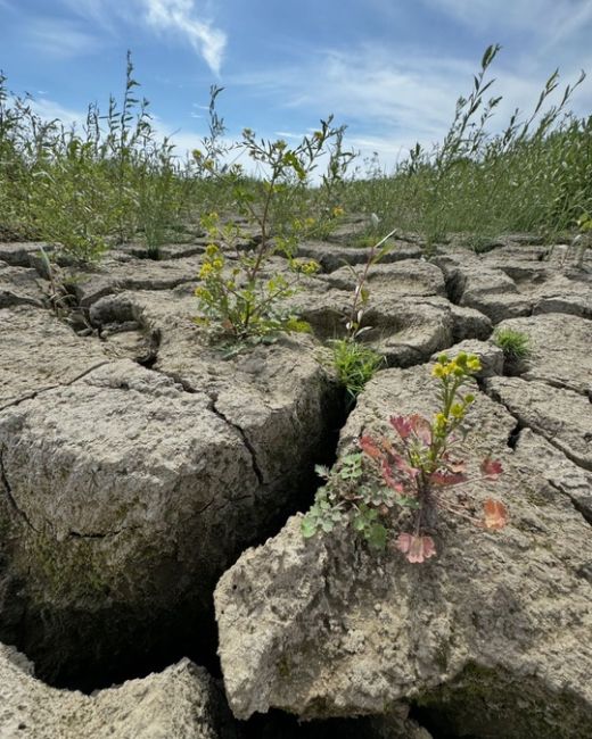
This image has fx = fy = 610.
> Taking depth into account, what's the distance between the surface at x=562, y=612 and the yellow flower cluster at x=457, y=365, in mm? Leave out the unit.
197
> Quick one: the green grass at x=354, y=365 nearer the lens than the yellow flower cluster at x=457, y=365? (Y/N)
N
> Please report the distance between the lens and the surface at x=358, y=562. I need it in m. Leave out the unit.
0.475
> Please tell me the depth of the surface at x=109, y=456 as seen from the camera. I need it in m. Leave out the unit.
0.513
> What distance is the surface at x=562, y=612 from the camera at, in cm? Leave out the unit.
44.8
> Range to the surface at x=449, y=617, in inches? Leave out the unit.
17.6
